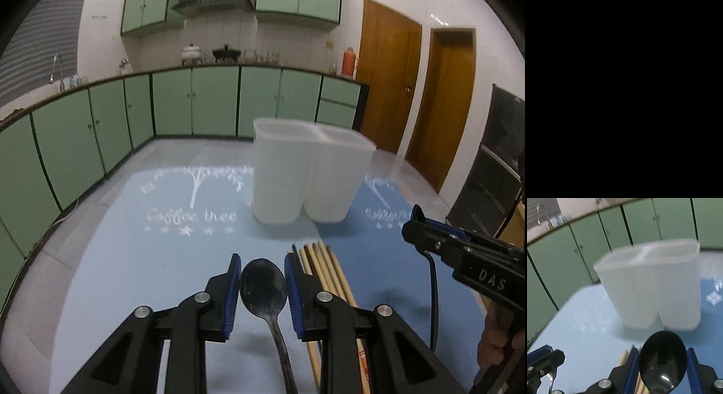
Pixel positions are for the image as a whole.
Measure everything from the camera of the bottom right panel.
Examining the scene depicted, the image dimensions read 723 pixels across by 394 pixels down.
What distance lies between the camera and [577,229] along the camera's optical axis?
154.5cm

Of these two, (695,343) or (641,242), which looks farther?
(641,242)

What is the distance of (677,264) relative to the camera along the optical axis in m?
0.185

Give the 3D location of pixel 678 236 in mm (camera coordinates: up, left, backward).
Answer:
(729, -605, -1822)

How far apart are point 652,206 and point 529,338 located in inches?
75.24

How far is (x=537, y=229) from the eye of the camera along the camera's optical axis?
5.533 feet

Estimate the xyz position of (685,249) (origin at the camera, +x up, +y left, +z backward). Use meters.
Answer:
(0.071, -0.087, -0.226)

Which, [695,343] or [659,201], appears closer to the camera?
[695,343]

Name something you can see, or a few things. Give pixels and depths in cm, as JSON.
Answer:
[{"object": "glossy black plastic spoon", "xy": [662, 365], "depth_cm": 9.9}]

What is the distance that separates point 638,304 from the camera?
260 millimetres

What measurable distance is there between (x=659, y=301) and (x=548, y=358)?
0.172 metres

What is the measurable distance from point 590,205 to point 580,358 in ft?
8.241

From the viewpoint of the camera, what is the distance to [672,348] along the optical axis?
105 mm

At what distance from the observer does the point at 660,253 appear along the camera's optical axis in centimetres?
23.3

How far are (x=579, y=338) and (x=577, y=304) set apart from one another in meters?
0.147

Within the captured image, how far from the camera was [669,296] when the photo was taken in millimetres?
226

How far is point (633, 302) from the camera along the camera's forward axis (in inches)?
10.22

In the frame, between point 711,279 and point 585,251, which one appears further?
point 585,251
